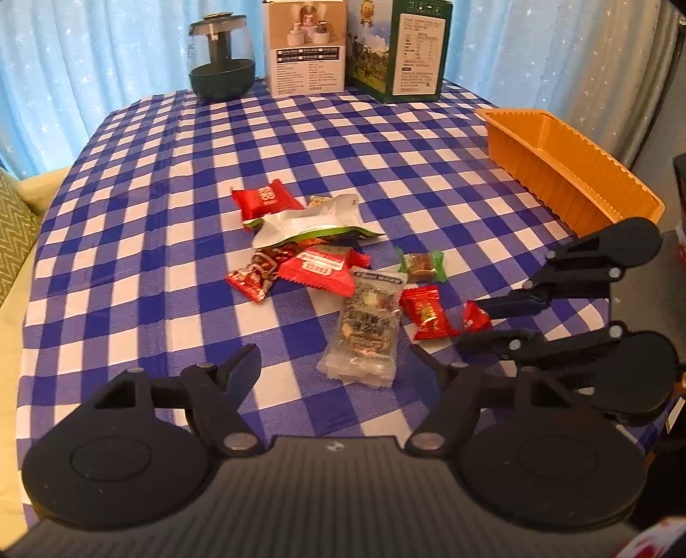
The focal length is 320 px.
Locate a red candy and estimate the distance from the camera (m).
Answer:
(429, 313), 0.208 m

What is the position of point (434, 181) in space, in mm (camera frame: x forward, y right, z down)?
(341, 113, -102)

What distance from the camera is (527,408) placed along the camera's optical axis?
0.212 feet

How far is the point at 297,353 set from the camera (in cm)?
20.6

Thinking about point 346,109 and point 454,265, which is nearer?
point 454,265

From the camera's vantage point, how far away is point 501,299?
0.623ft

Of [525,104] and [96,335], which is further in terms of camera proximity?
[525,104]

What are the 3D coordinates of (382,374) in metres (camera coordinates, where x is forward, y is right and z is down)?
(0.182, 0.029, 0.061)

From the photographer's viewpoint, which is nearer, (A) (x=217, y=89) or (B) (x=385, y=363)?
(B) (x=385, y=363)

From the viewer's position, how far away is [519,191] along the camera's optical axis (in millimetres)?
344

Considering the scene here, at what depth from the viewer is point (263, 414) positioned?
0.178 meters

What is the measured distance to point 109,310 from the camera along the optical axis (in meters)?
0.214

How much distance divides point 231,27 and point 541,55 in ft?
2.811

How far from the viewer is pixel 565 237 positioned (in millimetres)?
296

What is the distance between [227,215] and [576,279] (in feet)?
0.942

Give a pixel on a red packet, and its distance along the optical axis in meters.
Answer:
[266, 197], 0.268 meters

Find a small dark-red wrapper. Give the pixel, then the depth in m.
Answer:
[251, 277], 0.227 m

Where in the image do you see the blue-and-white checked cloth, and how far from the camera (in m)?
(142, 240), 0.264 m

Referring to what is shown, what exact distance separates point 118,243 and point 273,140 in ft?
0.742

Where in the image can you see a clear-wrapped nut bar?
[367,329]

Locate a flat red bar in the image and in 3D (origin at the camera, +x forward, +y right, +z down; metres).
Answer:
(322, 268), at (0.204, -0.008, -0.002)

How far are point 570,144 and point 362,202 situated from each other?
38.8 centimetres

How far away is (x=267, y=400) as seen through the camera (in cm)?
18.4
